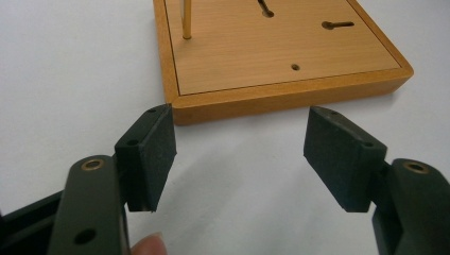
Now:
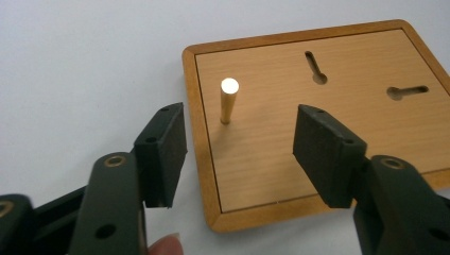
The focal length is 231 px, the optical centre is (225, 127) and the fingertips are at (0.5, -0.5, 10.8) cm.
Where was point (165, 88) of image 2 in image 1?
[137, 27]
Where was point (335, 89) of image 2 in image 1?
[280, 21]
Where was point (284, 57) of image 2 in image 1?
out of view
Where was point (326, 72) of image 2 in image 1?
[273, 10]
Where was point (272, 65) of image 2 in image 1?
[228, 4]
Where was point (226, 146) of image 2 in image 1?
[188, 53]
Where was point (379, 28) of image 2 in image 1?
out of view
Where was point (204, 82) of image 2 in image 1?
[170, 12]
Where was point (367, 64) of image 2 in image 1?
[307, 6]
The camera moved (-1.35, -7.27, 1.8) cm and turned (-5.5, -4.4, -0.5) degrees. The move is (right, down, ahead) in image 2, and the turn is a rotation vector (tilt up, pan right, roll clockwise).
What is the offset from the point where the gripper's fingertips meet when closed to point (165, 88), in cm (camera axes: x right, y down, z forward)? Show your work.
In image 1: (137, 27)
Lens distortion: small
Corrected for the turn = (137, 27) rotated by (5.5, 4.4, 0.5) degrees = (154, 2)
Parallax in y = 2 − 88 = -86 px
Pixels from centre = 2 − 127 = -125 px
Depth = (focal length × move down − pixels from centre × move ahead) / parallax = (231 × (-7.27) − (-125) × 1.8) / (-86) = (-1679.37 − (-225)) / (-86) = -1454.37 / (-86) = 16.9 cm
Right of the camera = (x − centre x) × depth / focal length = (165 − 225) × 16.9 / 231 = -4.4 cm
Down from the camera = (y − centre y) × depth / focal length = (88 − 127) × 16.9 / 231 = -2.9 cm
From the fingertips = (right, down, depth) − fingertips = (-4.4, -2.9, 16.9) − (0.5, -0.5, 10.8) = (-4.9, -2.4, 6.1) cm
Between the fingers? no
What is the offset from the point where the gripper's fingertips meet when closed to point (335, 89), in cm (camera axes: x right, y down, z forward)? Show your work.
In image 1: (280, 21)
Lens distortion: small
Corrected for the turn = (280, 21) rotated by (5.5, 4.4, 0.5) degrees = (304, -9)
Parallax in y = -9 − 89 = -98 px
Pixels from centre = -9 − 127 = -136 px
Depth = (focal length × move down − pixels from centre × move ahead) / parallax = (231 × (-7.27) − (-136) × 1.8) / (-98) = (-1679.37 − (-244.8)) / (-98) = -1434.57 / (-98) = 14.6 cm
Right of the camera = (x − centre x) × depth / focal length = (335 − 225) × 14.6 / 231 = 7.0 cm
Down from the camera = (y − centre y) × depth / focal length = (89 − 127) × 14.6 / 231 = -2.4 cm
From the fingertips = (right, down, depth) − fingertips = (7.0, -2.4, 14.6) − (0.5, -0.5, 10.8) = (6.5, -1.9, 3.8) cm
Between the fingers? no
